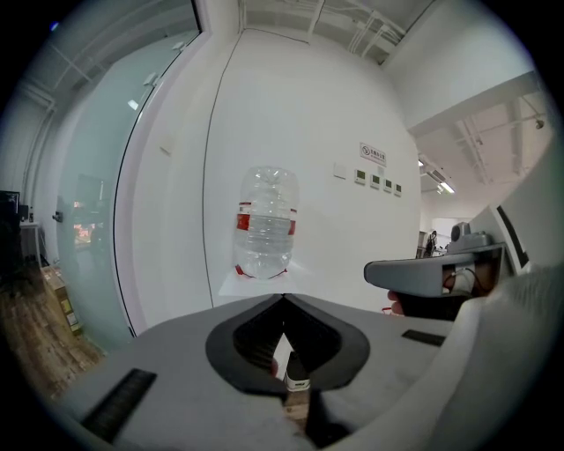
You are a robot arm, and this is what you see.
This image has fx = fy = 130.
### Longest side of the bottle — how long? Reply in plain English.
I'd put the bottle at 44.6cm.

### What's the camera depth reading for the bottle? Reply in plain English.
Roughly 46.5cm.

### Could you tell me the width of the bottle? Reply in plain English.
It measures about 22.2cm.

